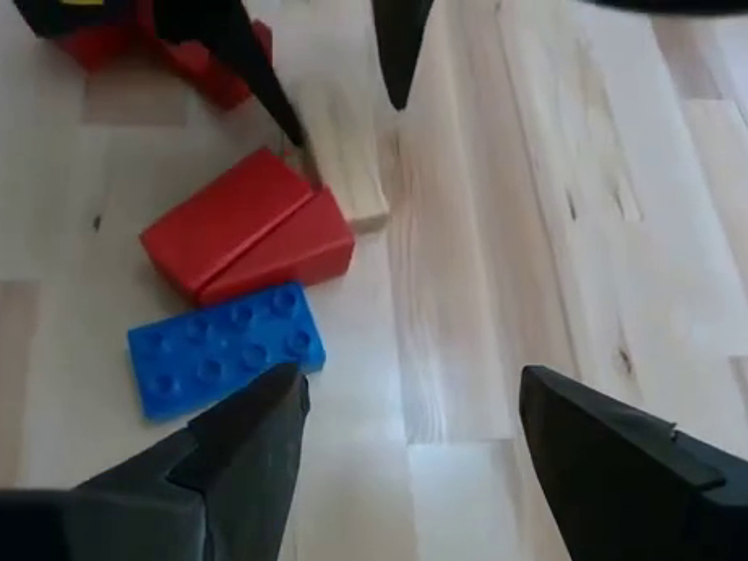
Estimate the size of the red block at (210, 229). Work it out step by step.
Actual size ≈ 6.2 cm
Opposite edges: (161, 272), (285, 165)
Size in pixels = √((285 - 161)² + (272 - 165)²) = 164 px
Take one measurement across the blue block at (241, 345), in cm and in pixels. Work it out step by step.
Actual size ≈ 6.4 cm
Opposite edges: (136, 378), (313, 324)
Size in pixels = √((313 - 136)² + (378 - 324)²) = 185 px
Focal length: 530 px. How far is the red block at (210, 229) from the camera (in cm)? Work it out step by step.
Depth = focal length · actual size / size in pixels = 530 · 6.2 / 164 = 20.0 cm
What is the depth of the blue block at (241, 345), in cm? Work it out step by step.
Depth = focal length · actual size / size in pixels = 530 · 6.4 / 185 = 18.3 cm
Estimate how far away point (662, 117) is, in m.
0.287
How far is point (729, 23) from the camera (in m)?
0.324
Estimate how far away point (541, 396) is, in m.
0.095
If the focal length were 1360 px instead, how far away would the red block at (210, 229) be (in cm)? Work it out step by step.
Depth = focal length · actual size / size in pixels = 1360 · 6.2 / 164 = 51.4 cm
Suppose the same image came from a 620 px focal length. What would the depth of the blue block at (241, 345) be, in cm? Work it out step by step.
Depth = focal length · actual size / size in pixels = 620 · 6.4 / 185 = 21.4 cm
